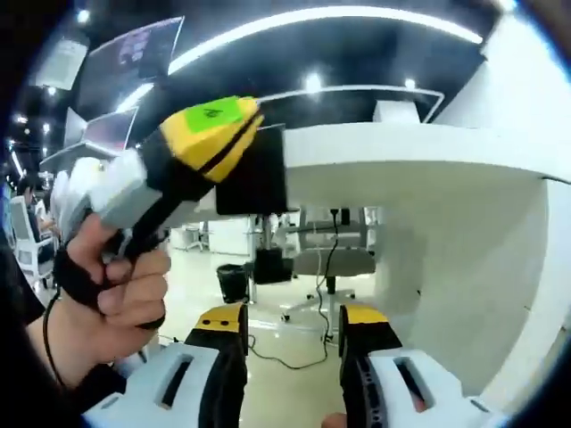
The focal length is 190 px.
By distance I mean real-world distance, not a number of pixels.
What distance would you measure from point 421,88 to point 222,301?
4209 millimetres

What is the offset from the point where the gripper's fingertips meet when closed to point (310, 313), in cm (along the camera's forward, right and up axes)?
(102.0, 9.7, -61.3)

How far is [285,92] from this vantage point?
2.870 meters

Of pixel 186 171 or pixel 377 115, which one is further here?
pixel 377 115

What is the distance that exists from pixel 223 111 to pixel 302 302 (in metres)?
1.425

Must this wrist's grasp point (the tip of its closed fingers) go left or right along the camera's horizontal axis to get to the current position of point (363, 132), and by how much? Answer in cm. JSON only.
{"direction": "right", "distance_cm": 2.8}

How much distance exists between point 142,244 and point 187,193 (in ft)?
0.156

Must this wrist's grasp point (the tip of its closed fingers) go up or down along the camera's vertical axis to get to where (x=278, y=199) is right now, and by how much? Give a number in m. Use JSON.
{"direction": "up", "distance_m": 0.064}

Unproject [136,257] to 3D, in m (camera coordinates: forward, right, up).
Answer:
(0.088, -0.102, -0.028)

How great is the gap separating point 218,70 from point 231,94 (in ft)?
2.264

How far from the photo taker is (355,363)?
51 millimetres

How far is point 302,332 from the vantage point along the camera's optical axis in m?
0.930

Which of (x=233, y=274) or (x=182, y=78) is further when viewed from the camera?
(x=182, y=78)

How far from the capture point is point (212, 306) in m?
1.259

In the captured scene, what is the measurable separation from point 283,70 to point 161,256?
3.150m

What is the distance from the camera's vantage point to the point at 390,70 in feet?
6.702

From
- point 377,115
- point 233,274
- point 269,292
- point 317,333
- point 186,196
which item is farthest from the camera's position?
point 377,115

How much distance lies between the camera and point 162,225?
0.330 feet

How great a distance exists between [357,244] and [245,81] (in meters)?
2.974

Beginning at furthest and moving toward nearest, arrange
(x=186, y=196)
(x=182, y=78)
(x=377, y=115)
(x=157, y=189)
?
(x=377, y=115) → (x=182, y=78) → (x=186, y=196) → (x=157, y=189)

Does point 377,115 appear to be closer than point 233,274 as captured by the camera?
No

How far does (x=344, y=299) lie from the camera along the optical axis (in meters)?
1.185

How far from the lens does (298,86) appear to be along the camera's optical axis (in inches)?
106.28

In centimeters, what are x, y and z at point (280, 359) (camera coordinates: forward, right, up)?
(69.7, -6.7, -68.7)

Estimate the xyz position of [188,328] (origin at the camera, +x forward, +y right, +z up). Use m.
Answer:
(0.903, -0.678, -0.730)

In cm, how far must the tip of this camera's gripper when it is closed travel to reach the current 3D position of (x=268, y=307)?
132.5

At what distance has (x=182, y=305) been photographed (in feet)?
3.942
